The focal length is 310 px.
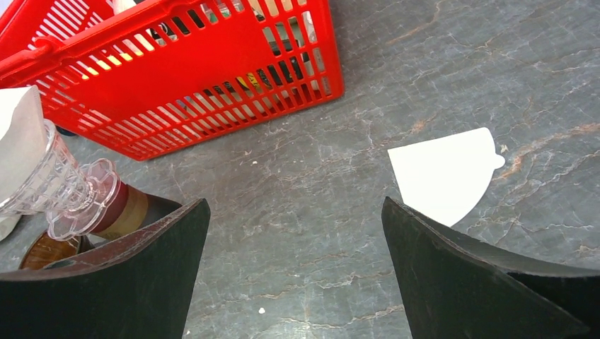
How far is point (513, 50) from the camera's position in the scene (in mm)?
390

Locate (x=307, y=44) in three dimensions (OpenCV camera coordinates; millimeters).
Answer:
(10, -145, 349)

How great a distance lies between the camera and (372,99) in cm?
43.2

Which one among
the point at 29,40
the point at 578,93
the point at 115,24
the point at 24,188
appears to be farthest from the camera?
the point at 29,40

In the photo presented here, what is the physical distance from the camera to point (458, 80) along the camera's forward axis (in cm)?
39.7

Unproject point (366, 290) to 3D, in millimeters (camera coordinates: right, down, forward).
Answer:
(71, 125, 316)

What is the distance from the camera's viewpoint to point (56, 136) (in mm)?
273

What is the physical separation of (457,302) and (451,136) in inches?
12.81

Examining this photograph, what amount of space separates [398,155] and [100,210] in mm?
340

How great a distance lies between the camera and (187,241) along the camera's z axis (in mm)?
120

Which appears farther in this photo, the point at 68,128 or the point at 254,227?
the point at 68,128

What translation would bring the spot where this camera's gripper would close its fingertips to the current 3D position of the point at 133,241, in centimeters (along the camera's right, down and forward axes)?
(-4.9, 0.4, -5.7)

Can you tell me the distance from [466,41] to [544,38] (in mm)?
88

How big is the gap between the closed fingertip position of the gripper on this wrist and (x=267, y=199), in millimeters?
268

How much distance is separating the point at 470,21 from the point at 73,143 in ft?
2.602

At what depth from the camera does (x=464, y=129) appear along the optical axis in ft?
1.187

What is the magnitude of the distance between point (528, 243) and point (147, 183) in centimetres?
52.9

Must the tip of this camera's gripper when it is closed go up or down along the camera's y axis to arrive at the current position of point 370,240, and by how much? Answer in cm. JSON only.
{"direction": "down", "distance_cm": 6.1}

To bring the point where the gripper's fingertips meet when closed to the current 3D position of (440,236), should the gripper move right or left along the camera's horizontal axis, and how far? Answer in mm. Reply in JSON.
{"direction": "right", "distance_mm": 46}

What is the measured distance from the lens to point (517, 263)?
73 millimetres

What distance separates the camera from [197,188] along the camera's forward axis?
18.41 inches

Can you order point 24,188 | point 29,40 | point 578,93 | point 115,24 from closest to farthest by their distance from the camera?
1. point 24,188
2. point 115,24
3. point 578,93
4. point 29,40

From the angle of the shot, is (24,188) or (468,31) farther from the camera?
(468,31)

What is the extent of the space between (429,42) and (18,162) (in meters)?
0.499

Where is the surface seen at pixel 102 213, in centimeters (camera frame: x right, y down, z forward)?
(-20.5, 4.6, 31.6)

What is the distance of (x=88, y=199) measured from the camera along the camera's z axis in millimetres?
322

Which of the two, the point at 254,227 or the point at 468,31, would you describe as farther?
the point at 468,31
